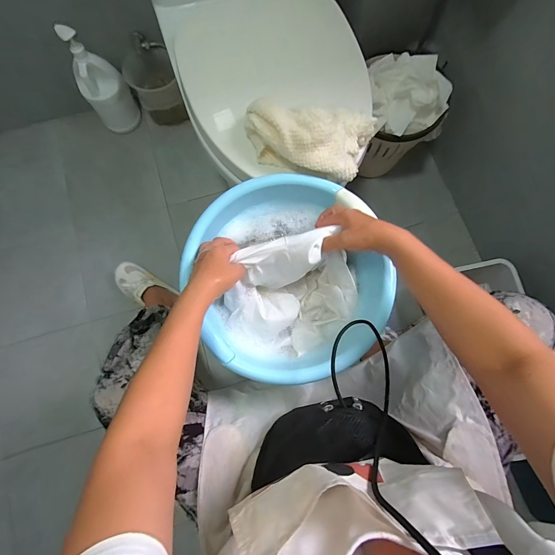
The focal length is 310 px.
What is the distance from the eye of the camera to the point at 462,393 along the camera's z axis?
0.44 metres

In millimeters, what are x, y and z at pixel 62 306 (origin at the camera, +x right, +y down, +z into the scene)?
(-658, 87, 938)

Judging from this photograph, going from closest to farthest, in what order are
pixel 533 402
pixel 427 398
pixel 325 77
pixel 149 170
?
pixel 533 402 < pixel 427 398 < pixel 325 77 < pixel 149 170

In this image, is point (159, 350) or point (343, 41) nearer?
point (159, 350)

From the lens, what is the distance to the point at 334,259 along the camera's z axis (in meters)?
0.52

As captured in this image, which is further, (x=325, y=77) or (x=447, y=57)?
(x=447, y=57)

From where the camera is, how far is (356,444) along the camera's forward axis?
0.37m

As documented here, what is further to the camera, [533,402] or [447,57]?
[447,57]

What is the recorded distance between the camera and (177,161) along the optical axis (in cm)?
103.9

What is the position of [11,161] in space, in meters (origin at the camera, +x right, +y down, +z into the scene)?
(-0.901, -0.394, 1.040)

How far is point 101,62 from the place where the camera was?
0.87 m

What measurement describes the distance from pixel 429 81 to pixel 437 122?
0.10 meters

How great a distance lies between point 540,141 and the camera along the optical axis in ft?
2.44

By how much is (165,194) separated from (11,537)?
3.423 ft

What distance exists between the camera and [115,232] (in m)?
0.98

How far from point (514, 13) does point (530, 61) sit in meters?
0.11

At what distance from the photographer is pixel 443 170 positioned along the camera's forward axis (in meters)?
1.01

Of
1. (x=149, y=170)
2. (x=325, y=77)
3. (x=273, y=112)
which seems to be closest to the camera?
(x=273, y=112)

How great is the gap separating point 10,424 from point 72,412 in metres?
0.15

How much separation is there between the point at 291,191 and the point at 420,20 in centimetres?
65.3

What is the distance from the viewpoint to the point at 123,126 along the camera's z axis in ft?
3.44

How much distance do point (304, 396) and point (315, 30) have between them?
77.6 cm

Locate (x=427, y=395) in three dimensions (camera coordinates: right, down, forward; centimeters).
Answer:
(23.1, 18.2, 47.1)
